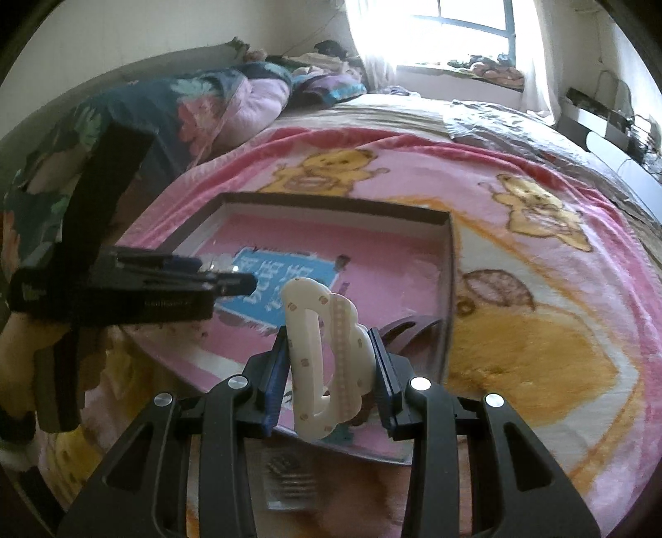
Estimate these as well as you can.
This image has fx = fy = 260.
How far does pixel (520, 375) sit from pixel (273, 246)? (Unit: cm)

Estimated: 27.3 centimetres.

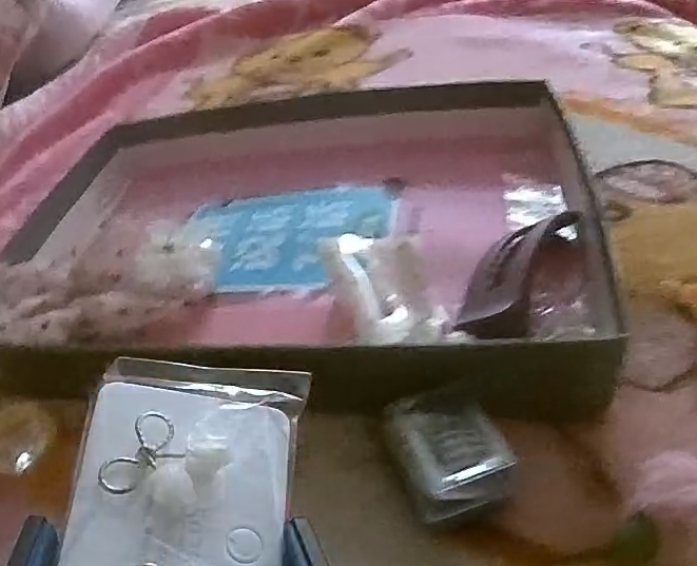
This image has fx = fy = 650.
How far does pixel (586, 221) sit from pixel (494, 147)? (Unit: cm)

Estimated: 11.6 centimetres.

